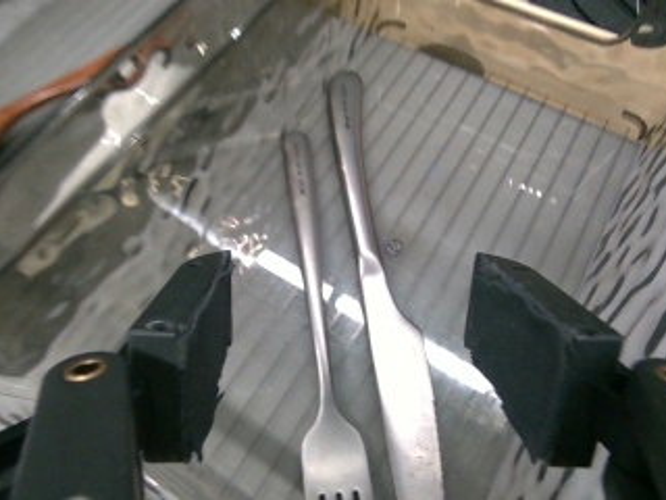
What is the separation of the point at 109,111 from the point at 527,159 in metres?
0.18

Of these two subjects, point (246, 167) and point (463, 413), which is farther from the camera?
point (246, 167)

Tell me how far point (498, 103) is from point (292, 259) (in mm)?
135

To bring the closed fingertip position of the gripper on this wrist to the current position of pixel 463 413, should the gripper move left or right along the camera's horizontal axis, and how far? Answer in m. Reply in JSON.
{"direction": "right", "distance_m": 0.046}

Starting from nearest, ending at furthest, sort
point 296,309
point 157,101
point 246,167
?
point 157,101
point 296,309
point 246,167

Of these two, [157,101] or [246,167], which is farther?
[246,167]

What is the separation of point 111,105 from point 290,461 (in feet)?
0.46

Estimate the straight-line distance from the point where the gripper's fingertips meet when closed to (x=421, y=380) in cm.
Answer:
8.0

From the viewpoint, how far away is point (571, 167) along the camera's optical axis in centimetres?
22.0

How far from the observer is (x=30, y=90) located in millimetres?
233

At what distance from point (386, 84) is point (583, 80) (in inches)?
3.73

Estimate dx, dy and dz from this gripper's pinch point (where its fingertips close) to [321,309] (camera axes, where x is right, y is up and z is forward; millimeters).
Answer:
(-7, -18, 71)

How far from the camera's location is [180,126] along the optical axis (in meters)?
0.22

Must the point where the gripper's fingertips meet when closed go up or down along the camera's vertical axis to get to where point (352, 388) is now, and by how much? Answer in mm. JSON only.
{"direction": "down", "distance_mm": 47}

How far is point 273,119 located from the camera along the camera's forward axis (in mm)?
223

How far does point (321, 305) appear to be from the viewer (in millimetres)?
185

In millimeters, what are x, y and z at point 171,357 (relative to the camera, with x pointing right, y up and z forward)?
(-25, -17, 69)

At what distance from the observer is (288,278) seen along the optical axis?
0.19m

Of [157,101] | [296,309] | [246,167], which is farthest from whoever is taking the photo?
[246,167]

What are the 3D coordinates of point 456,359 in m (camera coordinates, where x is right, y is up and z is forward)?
(0.048, -0.043, 0.180)

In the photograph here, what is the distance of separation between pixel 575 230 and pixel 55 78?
0.27 meters

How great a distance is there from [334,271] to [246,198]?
0.175 ft

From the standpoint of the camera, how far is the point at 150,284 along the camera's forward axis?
0.19 m

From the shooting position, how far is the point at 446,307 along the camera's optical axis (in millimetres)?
189

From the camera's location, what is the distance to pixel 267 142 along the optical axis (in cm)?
21.8

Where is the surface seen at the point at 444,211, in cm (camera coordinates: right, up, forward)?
(5.0, 1.7, 20.8)

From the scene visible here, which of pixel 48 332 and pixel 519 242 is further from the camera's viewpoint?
pixel 519 242
